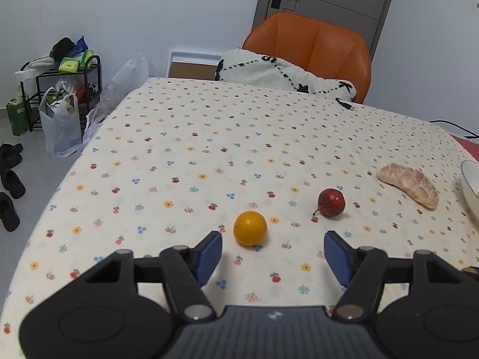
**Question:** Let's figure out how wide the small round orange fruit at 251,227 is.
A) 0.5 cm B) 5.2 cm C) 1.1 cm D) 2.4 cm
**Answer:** D) 2.4 cm

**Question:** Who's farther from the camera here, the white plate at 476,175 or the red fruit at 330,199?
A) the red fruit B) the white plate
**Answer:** B) the white plate

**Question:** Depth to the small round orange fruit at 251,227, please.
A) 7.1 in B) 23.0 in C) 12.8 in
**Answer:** A) 7.1 in

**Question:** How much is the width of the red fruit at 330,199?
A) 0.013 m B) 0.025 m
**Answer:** B) 0.025 m

